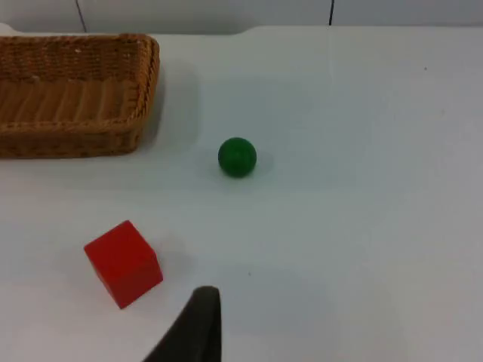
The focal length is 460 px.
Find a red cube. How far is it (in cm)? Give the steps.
Pixel: (123, 262)
Edge pixels: (106, 233), (145, 292)
Apparent size = sqrt((145 - 106)^2 + (292 - 233)^2) = 71 px
Physical size ≈ 6.6 cm
Depth = focal length * physical size / apparent size = 460 * 6.6 / 71 = 42.8 cm
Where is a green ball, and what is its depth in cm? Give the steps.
Pixel: (236, 156)
Edge pixels: (237, 137), (237, 177)
Apparent size = 177 - 137 = 40 px
Physical size ≈ 4.5 cm
Depth = focal length * physical size / apparent size = 460 * 4.5 / 40 = 51.8 cm
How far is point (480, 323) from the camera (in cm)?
41.3
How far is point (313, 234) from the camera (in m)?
0.477
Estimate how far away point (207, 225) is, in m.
0.486
